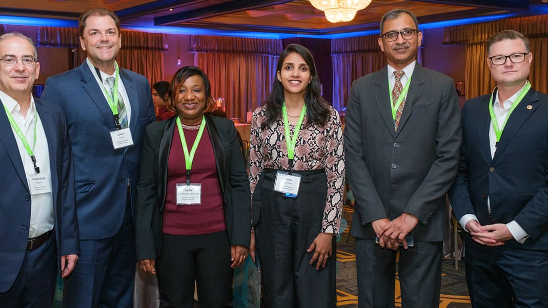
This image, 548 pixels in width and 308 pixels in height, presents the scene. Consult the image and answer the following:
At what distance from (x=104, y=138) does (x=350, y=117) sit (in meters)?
1.14

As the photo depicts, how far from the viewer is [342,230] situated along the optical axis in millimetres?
2966

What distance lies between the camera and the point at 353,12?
7492mm

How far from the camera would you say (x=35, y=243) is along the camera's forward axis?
6.99 feet

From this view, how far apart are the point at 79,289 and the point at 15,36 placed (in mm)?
1131

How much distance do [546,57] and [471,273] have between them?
9988mm

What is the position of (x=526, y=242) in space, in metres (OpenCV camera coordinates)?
(1.06, 0.37, 2.38)

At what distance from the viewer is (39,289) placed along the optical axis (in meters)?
2.17

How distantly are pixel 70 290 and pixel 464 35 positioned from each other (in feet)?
37.3

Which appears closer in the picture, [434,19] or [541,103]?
[541,103]

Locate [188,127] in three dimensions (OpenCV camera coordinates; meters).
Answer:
(-0.41, -0.13, 2.67)

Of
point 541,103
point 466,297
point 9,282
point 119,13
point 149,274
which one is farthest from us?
point 119,13

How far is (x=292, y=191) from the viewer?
103 inches

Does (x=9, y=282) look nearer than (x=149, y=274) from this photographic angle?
Yes

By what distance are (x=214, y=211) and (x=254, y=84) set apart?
12.3m

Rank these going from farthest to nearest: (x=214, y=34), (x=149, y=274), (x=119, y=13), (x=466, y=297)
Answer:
1. (x=214, y=34)
2. (x=119, y=13)
3. (x=466, y=297)
4. (x=149, y=274)

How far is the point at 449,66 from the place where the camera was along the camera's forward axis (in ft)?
42.2

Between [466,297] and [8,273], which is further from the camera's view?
[466,297]

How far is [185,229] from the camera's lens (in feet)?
8.46

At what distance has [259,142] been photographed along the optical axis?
275cm

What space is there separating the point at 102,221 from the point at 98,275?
0.83 ft

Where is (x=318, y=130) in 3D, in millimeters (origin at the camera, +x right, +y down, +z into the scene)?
(212, -111, 2676)

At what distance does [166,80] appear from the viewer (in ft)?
43.5
